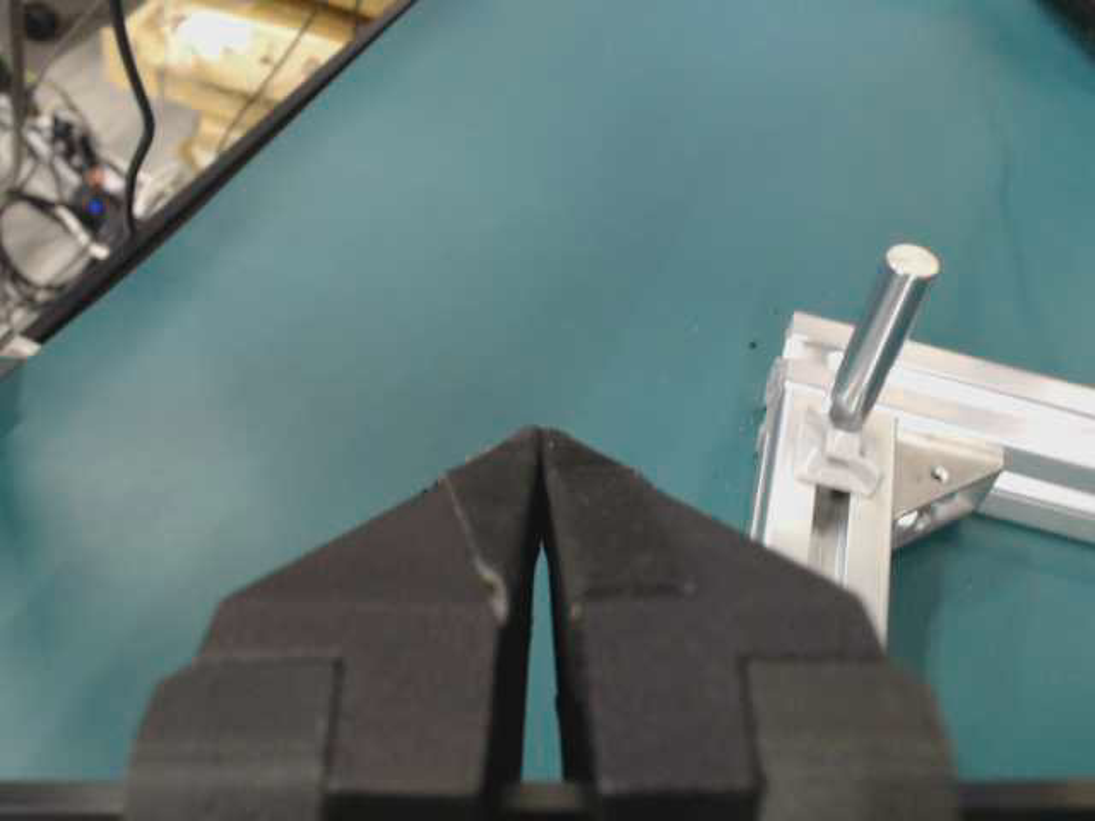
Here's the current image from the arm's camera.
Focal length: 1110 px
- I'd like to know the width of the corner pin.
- 0.011m
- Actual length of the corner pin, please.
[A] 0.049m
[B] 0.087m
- [A]
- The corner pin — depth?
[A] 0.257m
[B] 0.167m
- [A]
